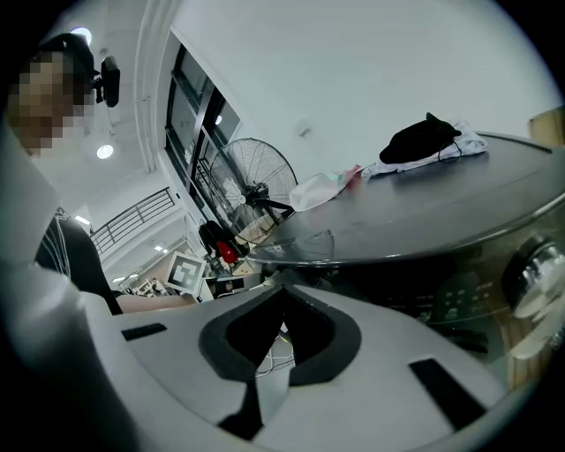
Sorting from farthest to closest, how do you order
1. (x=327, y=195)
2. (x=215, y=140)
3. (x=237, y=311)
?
(x=215, y=140)
(x=327, y=195)
(x=237, y=311)

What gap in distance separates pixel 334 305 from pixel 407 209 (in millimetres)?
133

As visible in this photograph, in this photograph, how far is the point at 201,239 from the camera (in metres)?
3.072

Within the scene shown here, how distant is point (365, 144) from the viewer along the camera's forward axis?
0.621 meters

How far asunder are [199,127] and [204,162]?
30.43 inches

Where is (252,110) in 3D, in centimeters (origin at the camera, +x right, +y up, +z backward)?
(-26.2, 90.2, -87.8)

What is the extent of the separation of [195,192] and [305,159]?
4011 mm

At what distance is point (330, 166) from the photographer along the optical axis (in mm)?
814

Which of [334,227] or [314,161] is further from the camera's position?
[314,161]

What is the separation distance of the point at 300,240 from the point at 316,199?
0.194 m

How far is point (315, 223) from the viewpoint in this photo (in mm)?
269

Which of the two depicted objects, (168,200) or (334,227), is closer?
(334,227)

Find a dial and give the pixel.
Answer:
(532, 282)

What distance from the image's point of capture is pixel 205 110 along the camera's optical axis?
1.449 metres

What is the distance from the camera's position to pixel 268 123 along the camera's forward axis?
874mm

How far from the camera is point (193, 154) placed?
224.3cm

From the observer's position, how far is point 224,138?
70.89 inches

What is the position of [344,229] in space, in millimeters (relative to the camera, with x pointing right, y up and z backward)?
(83, -10, -174)
